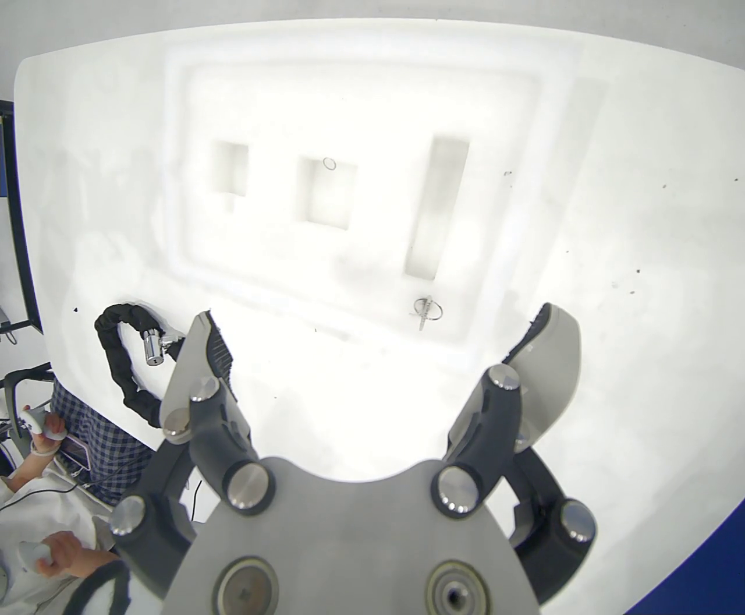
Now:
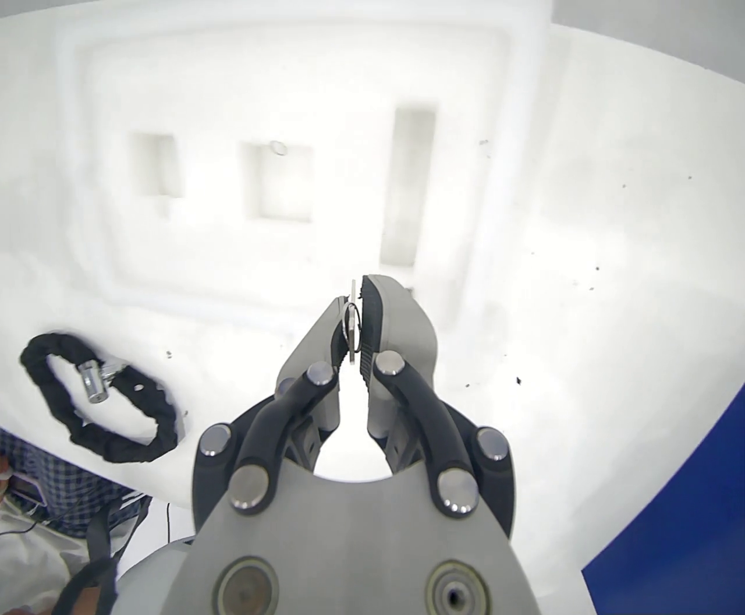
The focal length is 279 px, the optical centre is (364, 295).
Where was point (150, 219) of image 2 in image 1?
[220, 212]
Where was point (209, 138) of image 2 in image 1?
[275, 150]
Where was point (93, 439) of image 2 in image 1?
[143, 404]
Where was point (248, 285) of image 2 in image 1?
[290, 276]
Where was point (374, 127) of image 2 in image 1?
[411, 147]
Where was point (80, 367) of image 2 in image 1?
[144, 333]
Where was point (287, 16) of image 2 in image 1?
[347, 52]
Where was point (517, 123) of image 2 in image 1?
[544, 148]
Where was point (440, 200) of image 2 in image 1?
[465, 214]
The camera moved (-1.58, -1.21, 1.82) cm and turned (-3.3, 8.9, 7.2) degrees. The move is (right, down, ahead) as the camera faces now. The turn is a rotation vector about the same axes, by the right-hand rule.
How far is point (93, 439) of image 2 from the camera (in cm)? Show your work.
Same point in image 1: (143, 404)
Lens distortion: too large to triangulate
Depth ≈ 34.7 cm
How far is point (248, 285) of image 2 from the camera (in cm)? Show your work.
Same point in image 1: (290, 276)
Lens distortion: small
Without the rotation = (290, 276) rotated by (3.3, -8.9, -7.2) degrees = (238, 271)
Parallax in y = 271 − 285 = -14 px
Pixels from centre = 271 − 295 = -24 px
Depth = (focal length × move down − pixels from centre × move ahead) / parallax = (279 × (-1.21) − (-24) × 1.82) / (-14) = (-337.59 − (-43.68)) / (-14) = -293.91 / (-14) = 21.0 cm
